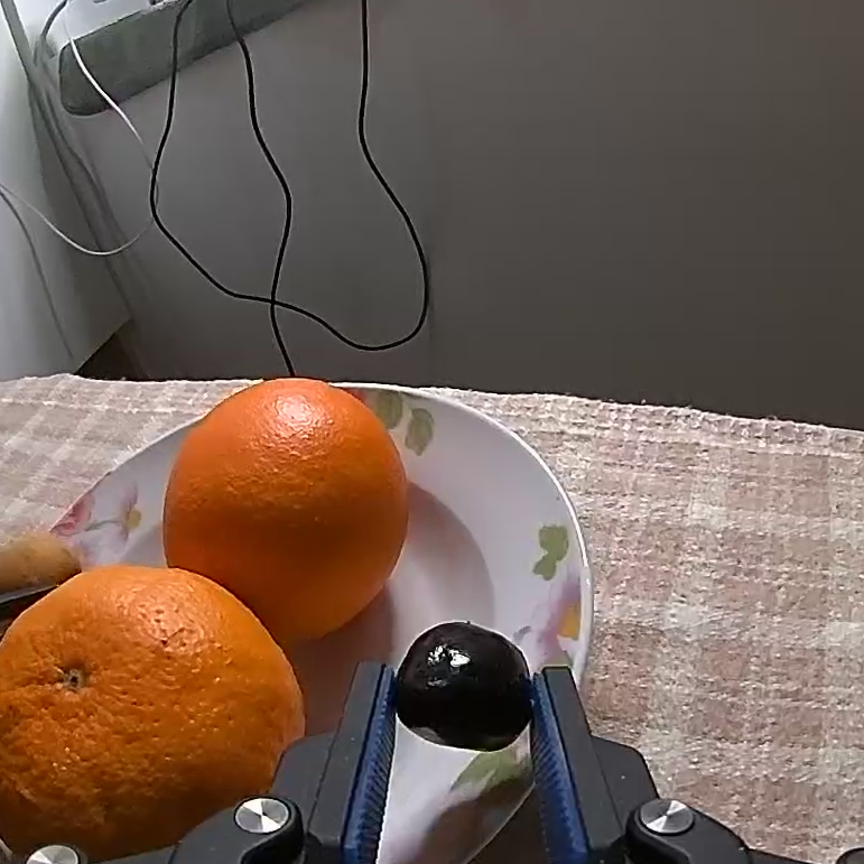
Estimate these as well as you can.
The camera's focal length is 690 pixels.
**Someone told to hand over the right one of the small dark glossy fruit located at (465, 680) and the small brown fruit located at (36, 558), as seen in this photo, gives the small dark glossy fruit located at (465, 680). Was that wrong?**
no

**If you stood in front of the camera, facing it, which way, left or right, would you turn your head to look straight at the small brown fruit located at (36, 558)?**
right

